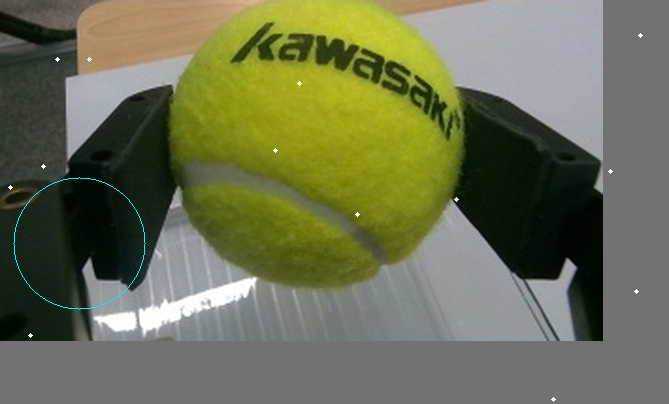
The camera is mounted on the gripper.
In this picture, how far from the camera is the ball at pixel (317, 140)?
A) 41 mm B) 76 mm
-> B
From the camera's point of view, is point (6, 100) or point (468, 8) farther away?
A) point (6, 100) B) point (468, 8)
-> A
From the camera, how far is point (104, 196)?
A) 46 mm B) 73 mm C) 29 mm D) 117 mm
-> B
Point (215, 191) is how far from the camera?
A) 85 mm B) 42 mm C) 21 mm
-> A
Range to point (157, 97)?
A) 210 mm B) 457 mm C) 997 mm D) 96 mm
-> D
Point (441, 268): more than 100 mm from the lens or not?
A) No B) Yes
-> B
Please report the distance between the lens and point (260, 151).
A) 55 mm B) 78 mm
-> B
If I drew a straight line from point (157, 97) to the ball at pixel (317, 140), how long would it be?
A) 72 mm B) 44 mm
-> B
